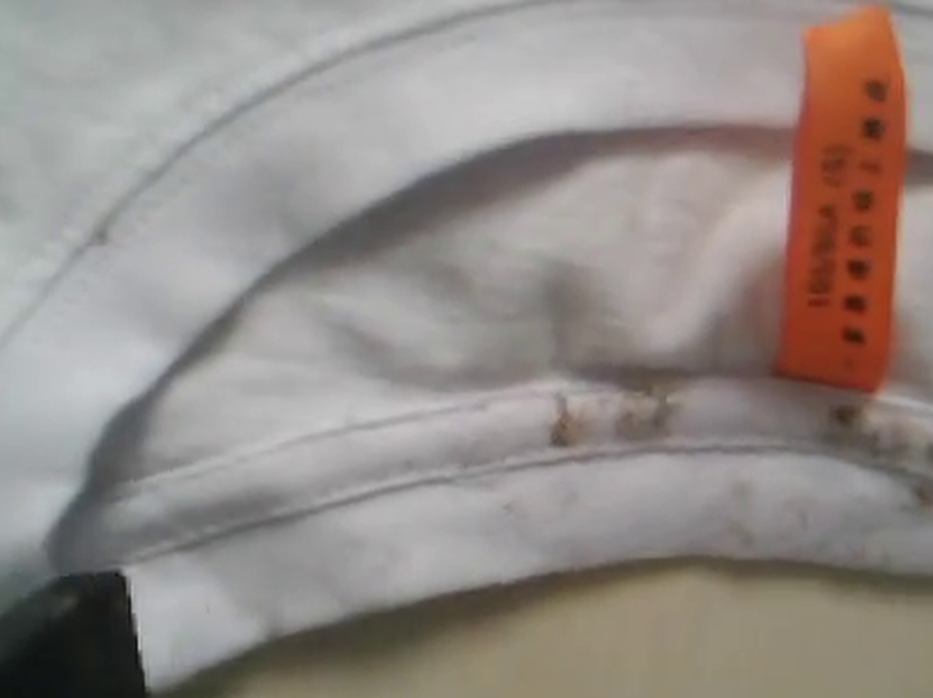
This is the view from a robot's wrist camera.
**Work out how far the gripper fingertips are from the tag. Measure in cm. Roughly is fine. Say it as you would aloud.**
Six centimetres

